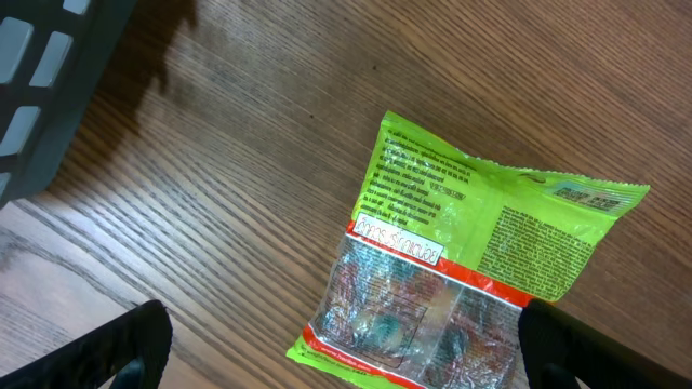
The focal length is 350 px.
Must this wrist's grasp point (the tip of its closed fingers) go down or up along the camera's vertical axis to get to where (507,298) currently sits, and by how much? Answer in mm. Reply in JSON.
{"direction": "down", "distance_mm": 23}

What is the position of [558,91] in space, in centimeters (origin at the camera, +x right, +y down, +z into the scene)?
(12.0, -6.0, 19.9)

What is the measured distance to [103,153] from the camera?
21.5 centimetres

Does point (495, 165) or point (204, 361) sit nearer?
point (495, 165)

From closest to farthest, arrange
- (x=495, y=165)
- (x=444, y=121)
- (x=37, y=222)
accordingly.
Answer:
1. (x=495, y=165)
2. (x=444, y=121)
3. (x=37, y=222)

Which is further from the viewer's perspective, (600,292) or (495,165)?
(600,292)

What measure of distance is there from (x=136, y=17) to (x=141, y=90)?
0.04 metres

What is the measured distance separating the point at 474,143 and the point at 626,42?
98 mm

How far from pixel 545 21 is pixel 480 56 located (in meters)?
0.04

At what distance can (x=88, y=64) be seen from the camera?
0.625ft

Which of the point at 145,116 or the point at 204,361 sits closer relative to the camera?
the point at 145,116

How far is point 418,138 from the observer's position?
192 mm

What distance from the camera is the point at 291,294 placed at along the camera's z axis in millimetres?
226

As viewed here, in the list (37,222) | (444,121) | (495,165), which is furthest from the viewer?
(37,222)

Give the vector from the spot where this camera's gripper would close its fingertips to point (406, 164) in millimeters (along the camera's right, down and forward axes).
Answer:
(32, -50, 95)

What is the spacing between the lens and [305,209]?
0.22m

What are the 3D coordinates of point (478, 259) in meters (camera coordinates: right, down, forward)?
(0.070, 0.035, 0.189)

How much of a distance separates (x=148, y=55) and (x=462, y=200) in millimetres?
198

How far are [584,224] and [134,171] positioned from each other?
0.27 m

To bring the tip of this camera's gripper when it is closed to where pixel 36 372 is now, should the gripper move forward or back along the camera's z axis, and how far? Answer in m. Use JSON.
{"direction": "back", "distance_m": 0.035}

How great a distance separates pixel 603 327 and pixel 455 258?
120 mm

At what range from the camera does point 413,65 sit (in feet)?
0.65

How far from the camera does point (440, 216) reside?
189 millimetres

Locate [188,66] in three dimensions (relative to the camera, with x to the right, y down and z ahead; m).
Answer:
(-0.093, -0.076, 0.204)

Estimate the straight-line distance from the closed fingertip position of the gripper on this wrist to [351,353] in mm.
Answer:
122

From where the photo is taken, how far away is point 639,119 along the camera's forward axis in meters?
0.20

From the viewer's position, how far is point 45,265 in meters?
0.23
